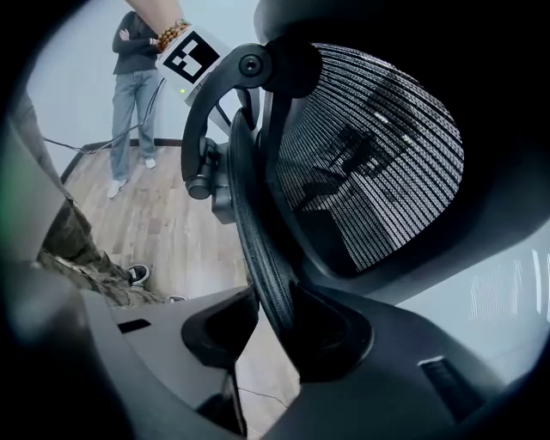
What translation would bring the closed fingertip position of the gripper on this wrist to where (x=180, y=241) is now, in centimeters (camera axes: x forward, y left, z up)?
(67.3, 65.7, -10.5)

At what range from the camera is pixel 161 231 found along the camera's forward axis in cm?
74.5

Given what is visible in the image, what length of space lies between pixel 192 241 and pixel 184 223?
16.7 cm

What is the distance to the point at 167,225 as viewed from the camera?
785 mm

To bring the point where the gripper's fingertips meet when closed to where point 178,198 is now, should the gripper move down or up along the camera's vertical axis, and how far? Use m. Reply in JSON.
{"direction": "up", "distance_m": 0.221}

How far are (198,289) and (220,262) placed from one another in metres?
0.23

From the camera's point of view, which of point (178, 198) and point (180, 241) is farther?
point (178, 198)

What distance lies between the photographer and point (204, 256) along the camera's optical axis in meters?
0.81

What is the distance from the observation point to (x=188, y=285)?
26.35 inches

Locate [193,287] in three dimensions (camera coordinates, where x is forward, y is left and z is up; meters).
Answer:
(0.679, 0.517, -0.427)

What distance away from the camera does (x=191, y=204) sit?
0.95 metres

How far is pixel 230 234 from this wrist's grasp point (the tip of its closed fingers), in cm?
94.0

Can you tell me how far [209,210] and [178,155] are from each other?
840 mm

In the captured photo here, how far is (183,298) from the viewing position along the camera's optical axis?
2.015 feet

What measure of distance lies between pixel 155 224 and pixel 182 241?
0.846 feet

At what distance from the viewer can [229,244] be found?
3.060 ft

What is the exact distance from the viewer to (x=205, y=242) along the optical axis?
85.8 cm

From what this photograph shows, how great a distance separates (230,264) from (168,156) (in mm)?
1313

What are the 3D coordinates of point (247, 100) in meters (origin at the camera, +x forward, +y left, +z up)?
(0.179, 0.051, 0.208)

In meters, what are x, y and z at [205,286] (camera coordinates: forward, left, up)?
(0.713, 0.448, -0.428)

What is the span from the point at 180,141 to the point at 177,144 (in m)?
0.06

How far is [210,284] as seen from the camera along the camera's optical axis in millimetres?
731
